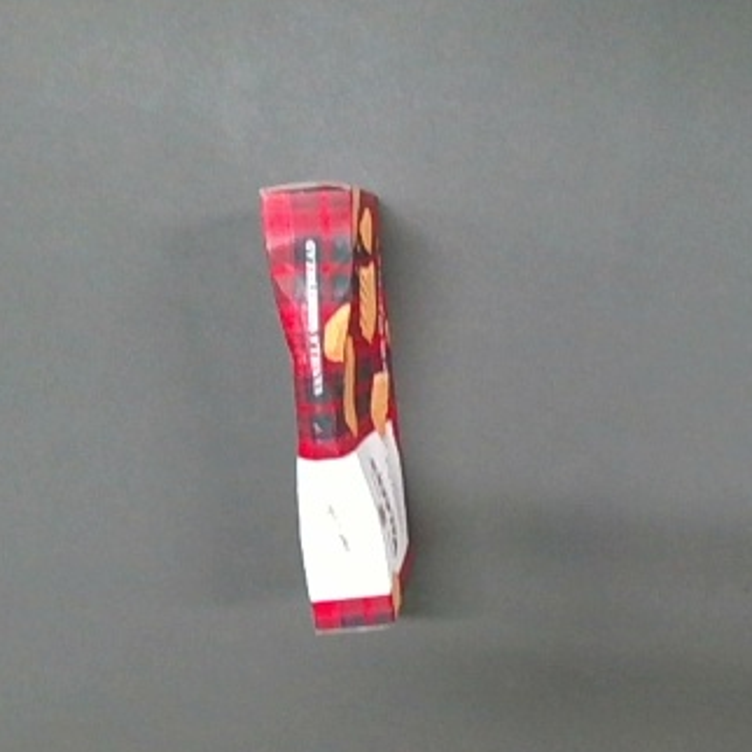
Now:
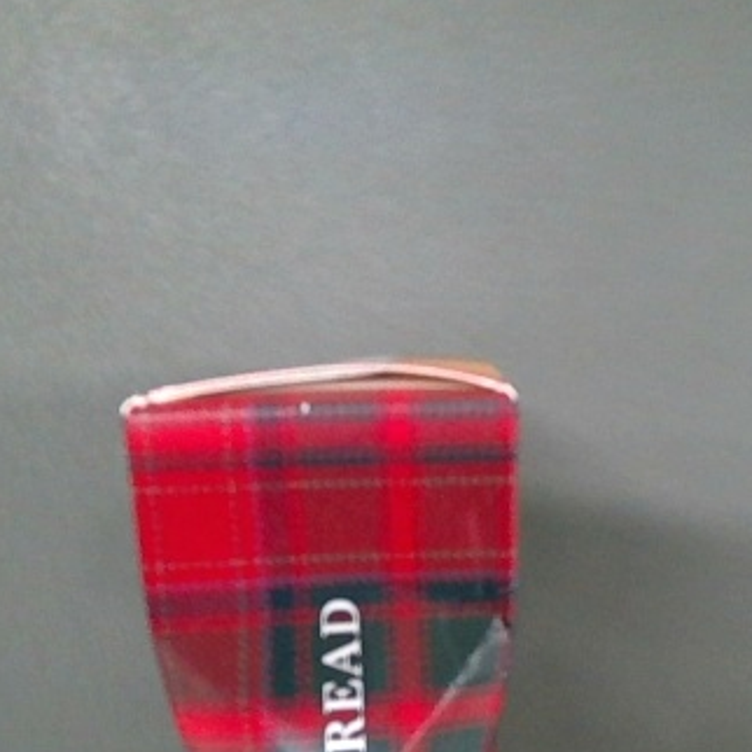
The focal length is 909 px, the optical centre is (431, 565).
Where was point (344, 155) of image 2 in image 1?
[348, 129]
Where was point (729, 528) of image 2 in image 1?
[545, 298]
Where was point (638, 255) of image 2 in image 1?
[487, 165]
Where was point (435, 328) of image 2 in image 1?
[394, 207]
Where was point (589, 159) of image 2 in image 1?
[460, 122]
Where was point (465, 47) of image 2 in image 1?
[399, 75]
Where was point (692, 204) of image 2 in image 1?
[511, 138]
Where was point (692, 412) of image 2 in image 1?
[521, 240]
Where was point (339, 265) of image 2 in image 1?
[349, 180]
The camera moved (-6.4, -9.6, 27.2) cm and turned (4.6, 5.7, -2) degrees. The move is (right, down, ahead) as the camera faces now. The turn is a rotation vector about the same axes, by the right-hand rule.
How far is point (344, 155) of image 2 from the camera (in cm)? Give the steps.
Match in image 1: (348, 129)
Lens distortion: small
With the camera's turn undone = (348, 129) rotated by (-4.6, -5.7, 2) degrees = (274, 207)
Disparity in x = 274 - 344 = -70 px
Pixels from centre = 274 - 431 = -157 px
Depth = (focal length * move right - pixels from centre * move ahead) / disparity = (909 * (-6.4) - (-157) * 27.2) / (-70) = (-5817.6 - (-4270.4)) / (-70) = -1547.2 / (-70) = 22.1 cm
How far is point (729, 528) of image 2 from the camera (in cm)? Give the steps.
Match in image 1: (545, 298)
Lens distortion: small
With the camera's turn undone = (545, 298) rotated by (-4.6, -5.7, 2) degrees = (460, 380)
Disparity in x = 460 - 729 = -269 px
Pixels from centre = 460 - 431 = 29 px
Depth = (focal length * move right - pixels from centre * move ahead) / disparity = (909 * (-6.4) - 29 * 27.2) / (-269) = (-5817.6 - 788.8) / (-269) = -6606.4 / (-269) = 24.6 cm
